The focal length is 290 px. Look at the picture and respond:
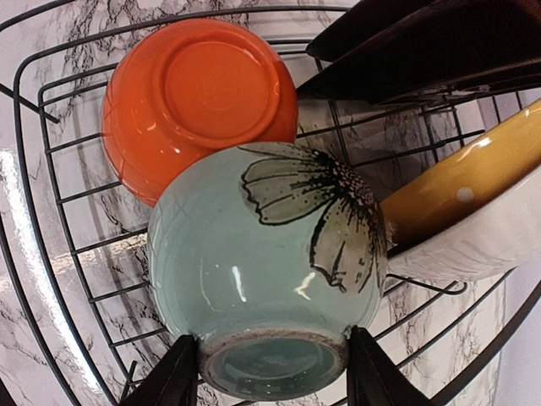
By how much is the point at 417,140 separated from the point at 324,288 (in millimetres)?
216

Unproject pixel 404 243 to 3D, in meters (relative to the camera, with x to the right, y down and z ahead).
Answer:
(0.070, 0.021, 0.132)

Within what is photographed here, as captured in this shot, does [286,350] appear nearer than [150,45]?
Yes

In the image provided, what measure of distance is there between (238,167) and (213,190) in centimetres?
1.3

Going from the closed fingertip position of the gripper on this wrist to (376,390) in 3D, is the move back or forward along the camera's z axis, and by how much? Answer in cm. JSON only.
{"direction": "back", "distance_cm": 3.3}

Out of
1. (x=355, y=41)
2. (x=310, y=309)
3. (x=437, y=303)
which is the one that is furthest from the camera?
(x=437, y=303)

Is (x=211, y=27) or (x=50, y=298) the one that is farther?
(x=50, y=298)

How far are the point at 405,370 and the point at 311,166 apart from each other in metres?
0.266

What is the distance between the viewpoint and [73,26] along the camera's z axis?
0.511 feet

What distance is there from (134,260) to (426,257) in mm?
167

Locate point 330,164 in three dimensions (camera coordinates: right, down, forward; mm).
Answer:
(26, -14, 113)

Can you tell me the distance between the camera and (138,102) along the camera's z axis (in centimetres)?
11.1

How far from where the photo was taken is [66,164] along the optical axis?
0.159m

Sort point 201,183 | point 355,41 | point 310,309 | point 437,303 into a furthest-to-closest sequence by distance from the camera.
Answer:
point 437,303 → point 355,41 → point 201,183 → point 310,309

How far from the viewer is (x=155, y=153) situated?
117mm

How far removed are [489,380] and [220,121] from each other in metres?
0.547

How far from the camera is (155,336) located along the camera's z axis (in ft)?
0.576

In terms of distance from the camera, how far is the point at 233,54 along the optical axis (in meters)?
0.120

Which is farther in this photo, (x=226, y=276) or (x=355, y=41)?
(x=355, y=41)

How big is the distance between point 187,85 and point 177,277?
0.077 meters

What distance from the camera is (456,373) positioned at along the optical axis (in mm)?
277

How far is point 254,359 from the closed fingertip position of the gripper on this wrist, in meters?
0.007

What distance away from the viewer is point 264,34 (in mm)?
199

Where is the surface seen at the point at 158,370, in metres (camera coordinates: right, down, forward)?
(-0.029, 0.046, 0.067)

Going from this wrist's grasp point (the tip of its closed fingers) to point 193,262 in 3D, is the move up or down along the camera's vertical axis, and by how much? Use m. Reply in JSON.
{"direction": "up", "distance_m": 0.031}

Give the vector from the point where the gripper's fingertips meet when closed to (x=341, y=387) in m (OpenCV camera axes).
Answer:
(0.068, 0.118, 0.127)

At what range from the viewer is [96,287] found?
0.164 meters
